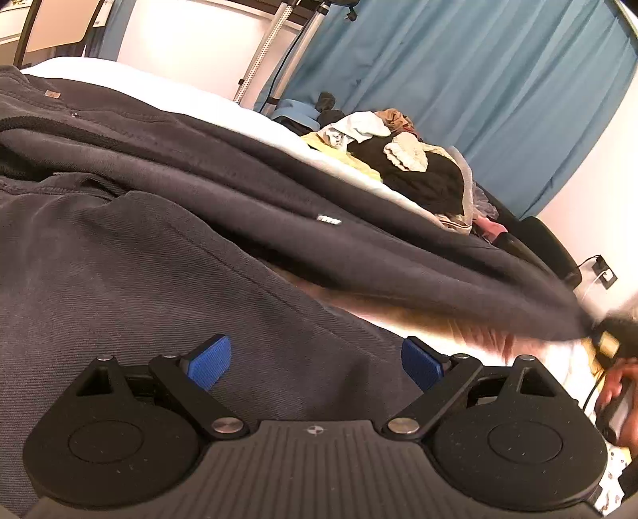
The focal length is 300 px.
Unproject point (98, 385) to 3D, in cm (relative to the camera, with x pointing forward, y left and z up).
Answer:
(7.4, 7.1, -3.9)

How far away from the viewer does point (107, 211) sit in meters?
0.139

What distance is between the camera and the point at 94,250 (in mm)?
134

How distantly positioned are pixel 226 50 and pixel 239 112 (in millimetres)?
1134

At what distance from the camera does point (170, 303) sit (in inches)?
5.85

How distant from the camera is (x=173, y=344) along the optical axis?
136 mm

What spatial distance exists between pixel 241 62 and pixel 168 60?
1.346 feet

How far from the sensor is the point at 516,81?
1.034m

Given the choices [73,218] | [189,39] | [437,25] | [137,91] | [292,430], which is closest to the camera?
[292,430]

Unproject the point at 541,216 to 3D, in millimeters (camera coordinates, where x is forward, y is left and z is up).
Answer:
(1495, -1473, 325)

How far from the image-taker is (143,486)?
38 mm

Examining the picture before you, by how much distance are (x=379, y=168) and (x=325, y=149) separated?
0.212m

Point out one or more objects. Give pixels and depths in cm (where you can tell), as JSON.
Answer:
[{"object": "blue curtain", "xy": [479, 79], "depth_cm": 108.3}, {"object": "tripod stand", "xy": [262, 54], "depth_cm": 90.2}, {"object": "dark grey fleece jacket", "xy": [167, 224]}, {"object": "black chair", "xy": [550, 248], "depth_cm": 125.8}, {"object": "white bed", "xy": [131, 82], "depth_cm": 30.7}]

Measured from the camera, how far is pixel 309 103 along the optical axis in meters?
1.254

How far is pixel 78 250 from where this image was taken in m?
0.127

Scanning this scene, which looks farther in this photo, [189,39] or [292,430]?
[189,39]

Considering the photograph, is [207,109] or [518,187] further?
[518,187]

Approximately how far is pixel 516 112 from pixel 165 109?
163.5 cm
